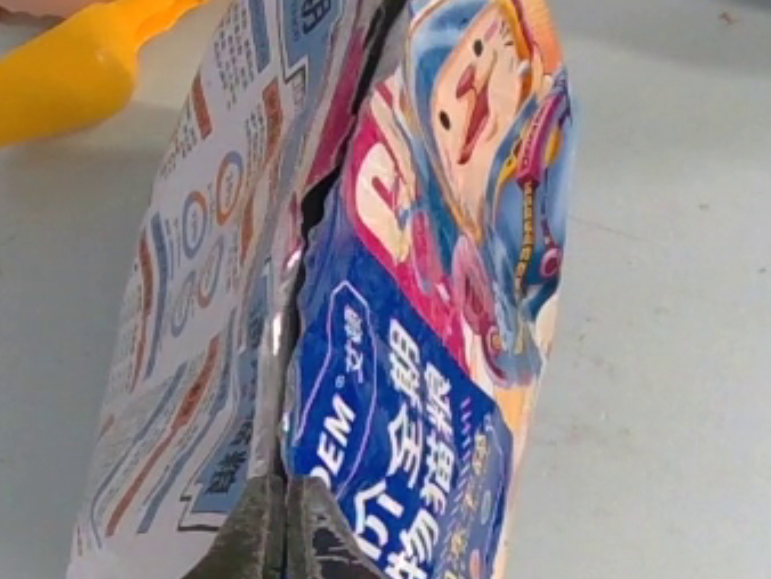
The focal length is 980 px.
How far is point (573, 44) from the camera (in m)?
0.554
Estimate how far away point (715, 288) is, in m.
0.499
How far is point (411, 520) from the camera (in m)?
0.246
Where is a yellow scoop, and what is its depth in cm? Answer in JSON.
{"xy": [55, 87], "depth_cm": 51.6}
